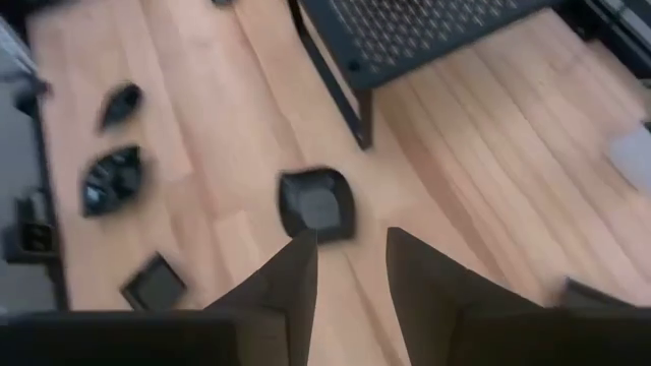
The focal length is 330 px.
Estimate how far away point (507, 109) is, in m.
0.390
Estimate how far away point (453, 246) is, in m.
0.353
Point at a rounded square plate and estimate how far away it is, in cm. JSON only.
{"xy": [316, 203], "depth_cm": 36.9}
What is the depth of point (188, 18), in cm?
51.2
